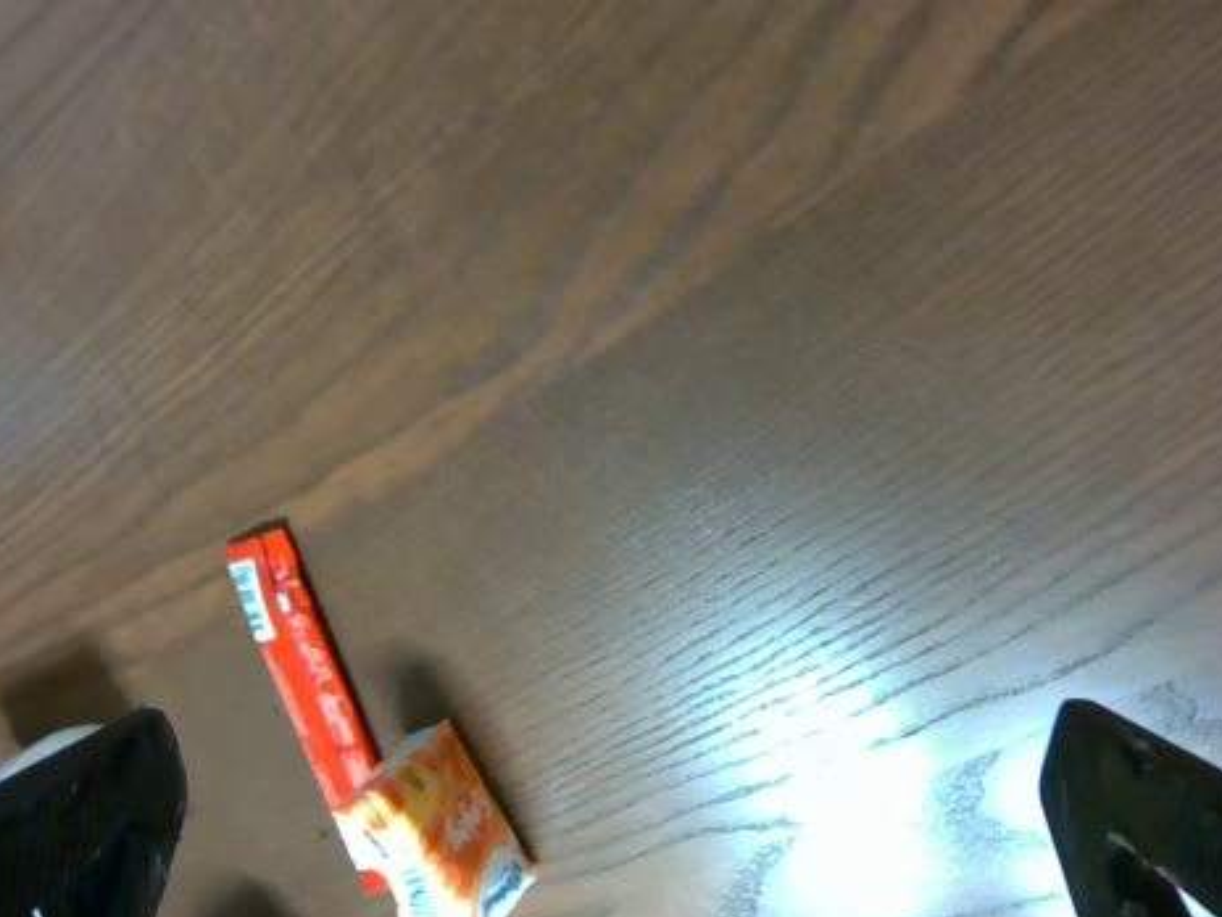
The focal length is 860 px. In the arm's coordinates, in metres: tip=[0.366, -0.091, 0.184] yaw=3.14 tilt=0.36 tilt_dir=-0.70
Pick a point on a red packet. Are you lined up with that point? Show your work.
Red packet: at (285, 620)
Going straight down, the gripper lands at: (767, 465)
Offset right in the picture ≈ -0.184 m
Offset up in the picture ≈ -0.072 m
Picture right, in the arm's axes = (cos(yaw), sin(yaw)) = (cos(3.14), sin(3.14)) = (-1.000, 0.002)
Picture up, in the arm's axes = (-sin(yaw), cos(yaw)) = (-0.002, -1.000)
Move = offset right × picture right + offset up × picture up = -0.184 × (-1.000, 0.002) + (-0.072) × (-0.002, -1.000) = (0.184, 0.072) m
Target = tip + move = (0.366, -0.091) + (0.184, 0.072) = (0.550, -0.019) m
Distance to move = √(0.184² + 0.072²) = 0.198 m
Lined up (within 0.02 m)? 0.198 ≥ 0.02, so no
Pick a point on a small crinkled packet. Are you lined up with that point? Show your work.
Small crinkled packet: at (427, 831)
Going straight down, the gripper lands at: (767, 465)
Offset right in the picture ≈ -0.107 m
Offset up in the picture ≈ -0.129 m
Picture right, in the arm's axes = (cos(yaw), sin(yaw)) = (cos(3.14), sin(3.14)) = (-1.000, 0.002)
Picture up, in the arm's axes = (-sin(yaw), cos(yaw)) = (-0.002, -1.000)
Move = offset right × picture right + offset up × picture up = -0.107 × (-1.000, 0.002) + (-0.129) × (-0.002, -1.000) = (0.107, 0.129) m
Target = tip + move = (0.366, -0.091) + (0.107, 0.129) = (0.473, 0.038) m
Distance to move = √(0.107² + 0.129²) = 0.168 m
Lined up (within 0.02 m)? 0.168 ≥ 0.02, so no
